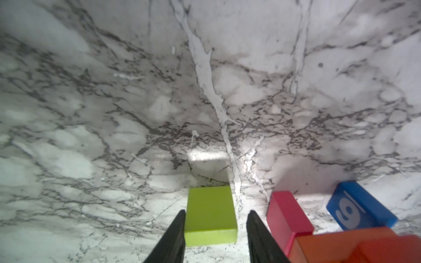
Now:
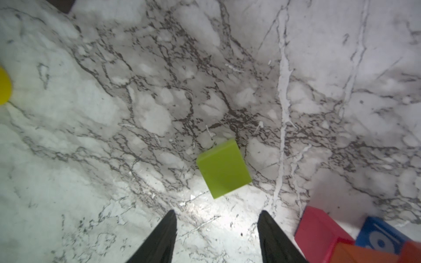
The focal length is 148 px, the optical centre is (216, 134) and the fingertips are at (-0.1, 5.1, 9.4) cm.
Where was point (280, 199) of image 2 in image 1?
[243, 194]
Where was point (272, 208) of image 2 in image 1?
[238, 202]
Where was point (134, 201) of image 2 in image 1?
[103, 233]
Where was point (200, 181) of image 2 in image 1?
[155, 202]
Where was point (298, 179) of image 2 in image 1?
[257, 172]
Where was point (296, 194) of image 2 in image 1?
[259, 185]
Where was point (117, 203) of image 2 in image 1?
[89, 238]
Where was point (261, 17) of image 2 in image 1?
out of view
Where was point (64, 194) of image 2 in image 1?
[38, 245]
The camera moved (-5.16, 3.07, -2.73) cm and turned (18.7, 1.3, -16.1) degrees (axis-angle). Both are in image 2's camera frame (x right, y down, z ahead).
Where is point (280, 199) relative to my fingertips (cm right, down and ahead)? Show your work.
Same point in image 1: (243, 194)
Lens distortion: small
Corrected for the turn = (243, 194) rotated by (-18.7, -1.3, 16.1) degrees = (216, 267)
Parallax in y = 267 − 199 = 68 px
Pixels from centre = 267 − 134 = 133 px
Depth = (focal length × move down − pixels from centre × move ahead) / parallax = (148 × 3.07 − 133 × (-2.73)) / 68 = (454.36 − (-363.09)) / 68 = 817.45 / 68 = 12.0 cm
Right of the camera ≈ 5.2 cm
Down from the camera ≈ 4.9 cm
From the fingertips = (right, down, depth) − fingertips = (5.2, 4.9, 12.0) − (-0.1, 5.1, 9.4) = (5.3, -0.2, 2.6) cm
Is that point where the fingertips would close? no
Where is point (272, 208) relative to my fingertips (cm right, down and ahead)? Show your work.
Same point in image 1: (238, 202)
Lens distortion: small
Corrected for the turn = (238, 202) rotated by (-18.7, -1.3, 16.1) degrees = (207, 277)
Parallax in y = 277 − 208 = 69 px
Pixels from centre = 277 − 134 = 143 px
Depth = (focal length × move down − pixels from centre × move ahead) / parallax = (148 × 3.07 − 143 × (-2.73)) / 69 = (454.36 − (-390.39)) / 69 = 844.75 / 69 = 12.2 cm
Right of the camera ≈ 4.6 cm
Down from the camera ≈ 5.6 cm
From the fingertips = (right, down, depth) − fingertips = (4.6, 5.6, 12.2) − (-0.1, 5.1, 9.4) = (4.7, 0.5, 2.8) cm
Is that point where the fingertips would close? no
